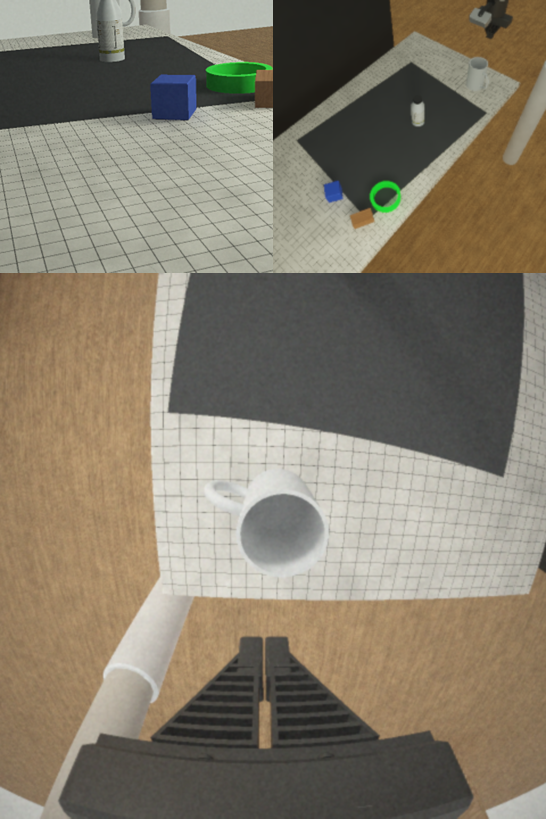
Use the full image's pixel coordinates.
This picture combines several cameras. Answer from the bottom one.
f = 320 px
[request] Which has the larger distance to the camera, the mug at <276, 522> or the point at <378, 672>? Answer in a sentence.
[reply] That's the point at <378, 672>.
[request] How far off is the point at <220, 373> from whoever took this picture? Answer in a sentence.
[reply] It's about 28.8 centimeters away.
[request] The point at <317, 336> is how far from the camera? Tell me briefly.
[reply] Roughly 27.5 centimeters from the viewpoint.
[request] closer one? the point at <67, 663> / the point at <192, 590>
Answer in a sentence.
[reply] The closer one is the point at <192, 590>.
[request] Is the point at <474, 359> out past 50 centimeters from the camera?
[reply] No.
